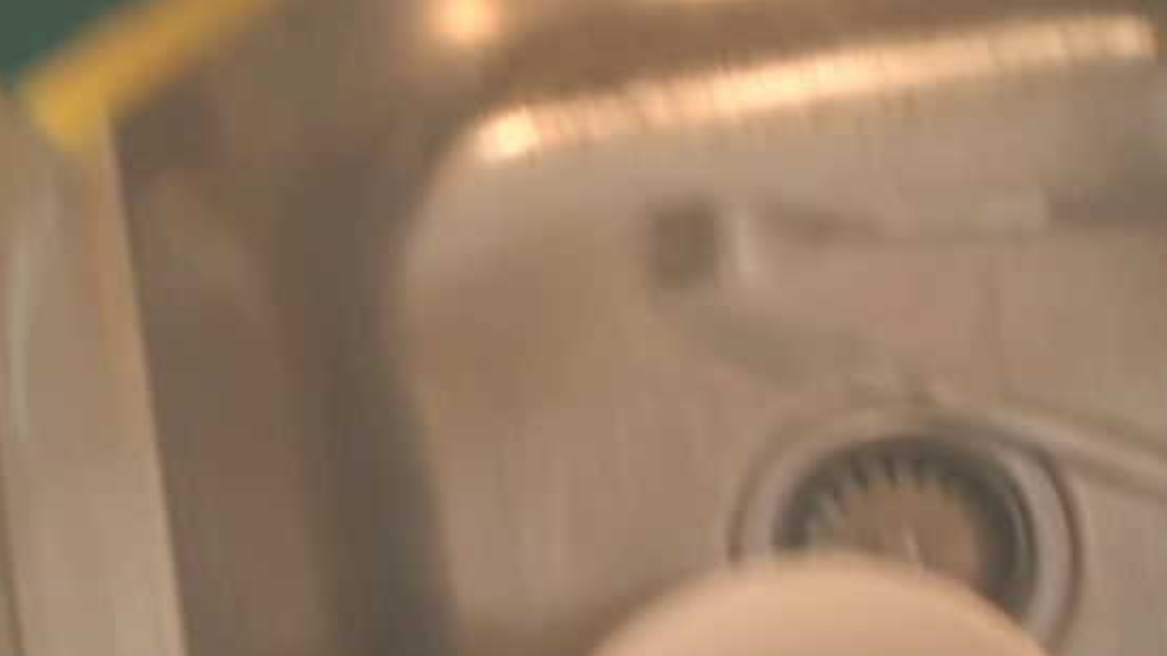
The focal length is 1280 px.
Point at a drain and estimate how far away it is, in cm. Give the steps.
Position in the image: (960, 503)
Endpoints: (765, 464), (1076, 556)
Apparent size = sqrt((1076 - 765)**2 + (556 - 464)**2) = 324 px
Real size ~ 11.6 cm
Distance = focal length * real size / apparent size = 1280 * 11.6 / 324 = 45.8 cm
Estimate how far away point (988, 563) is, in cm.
45.8
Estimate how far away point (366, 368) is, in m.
0.445
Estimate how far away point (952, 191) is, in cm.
46.8
